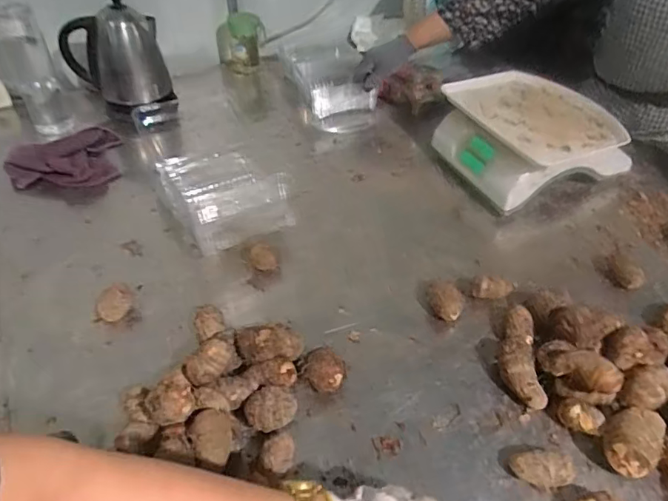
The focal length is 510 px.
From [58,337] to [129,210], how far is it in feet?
0.912

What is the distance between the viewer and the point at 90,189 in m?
0.898

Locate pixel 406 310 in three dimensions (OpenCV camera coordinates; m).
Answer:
(0.103, 0.086, 0.719)

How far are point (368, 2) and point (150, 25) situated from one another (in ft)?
2.073

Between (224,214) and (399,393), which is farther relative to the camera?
(224,214)

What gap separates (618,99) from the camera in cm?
98.9

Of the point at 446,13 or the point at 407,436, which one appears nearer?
the point at 407,436

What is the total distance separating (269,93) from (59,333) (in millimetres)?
777

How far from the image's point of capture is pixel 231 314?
740 mm

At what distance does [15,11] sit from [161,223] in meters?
0.428

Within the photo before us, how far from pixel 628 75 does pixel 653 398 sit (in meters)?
0.653

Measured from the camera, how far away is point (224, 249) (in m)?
0.756

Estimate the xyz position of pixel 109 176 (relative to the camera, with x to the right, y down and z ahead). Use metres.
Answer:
(-0.391, -0.129, 0.888)

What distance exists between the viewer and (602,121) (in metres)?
0.873

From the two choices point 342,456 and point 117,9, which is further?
point 117,9

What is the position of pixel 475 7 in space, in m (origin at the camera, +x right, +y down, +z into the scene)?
(0.278, -0.477, 0.995)

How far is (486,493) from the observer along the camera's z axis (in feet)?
1.767

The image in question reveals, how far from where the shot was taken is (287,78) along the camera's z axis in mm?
1187

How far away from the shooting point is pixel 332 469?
556mm

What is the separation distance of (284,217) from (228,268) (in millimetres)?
115

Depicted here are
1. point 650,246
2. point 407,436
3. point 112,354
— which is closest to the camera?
point 407,436

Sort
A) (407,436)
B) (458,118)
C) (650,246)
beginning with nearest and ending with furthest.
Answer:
(407,436) → (650,246) → (458,118)

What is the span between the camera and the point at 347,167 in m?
0.971
